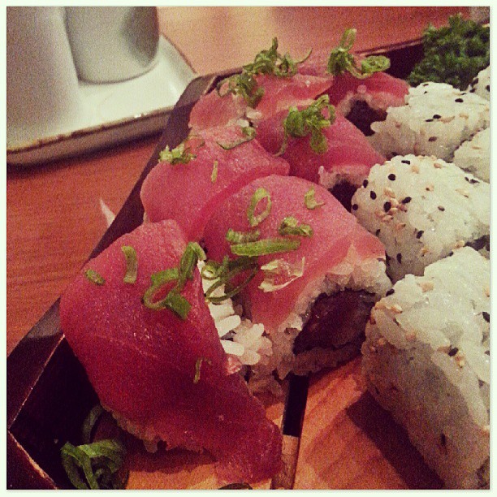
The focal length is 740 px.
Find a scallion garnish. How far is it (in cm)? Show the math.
Pixel: (265, 247)
Opposite edges: (231, 250), (300, 243)
Size in the image = √((300 - 231)² + (250 - 243)²) = 69 px
Physical size ≈ 1.7 cm
Depth = focal length · physical size / size in the image = 740 · 1.7 / 69 = 18.2 cm
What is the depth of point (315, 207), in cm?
18.6
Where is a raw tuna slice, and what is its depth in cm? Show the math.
Pixel: (165, 360)
Opposite edges: (92, 260), (255, 479)
Size in the image = √((255 - 92)² + (479 - 260)²) = 273 px
Physical size ≈ 6.4 cm
Depth = focal length · physical size / size in the image = 740 · 6.4 / 273 = 17.3 cm
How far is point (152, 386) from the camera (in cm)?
17.2
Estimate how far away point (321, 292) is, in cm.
18.6
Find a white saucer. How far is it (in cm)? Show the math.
Pixel: (114, 111)
Opposite edges: (13, 165), (192, 69)
Size in the image = √((192 - 13)² + (165 - 69)²) = 203 px
Physical size ≈ 8.1 cm
Depth = focal length · physical size / size in the image = 740 · 8.1 / 203 = 29.5 cm
